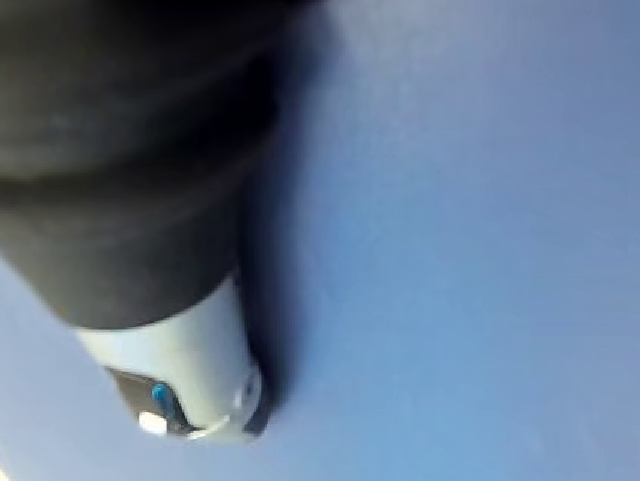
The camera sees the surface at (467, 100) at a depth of 78 mm.
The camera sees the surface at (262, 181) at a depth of 91 mm.
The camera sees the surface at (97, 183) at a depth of 65 mm.
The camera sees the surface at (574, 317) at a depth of 93 mm.
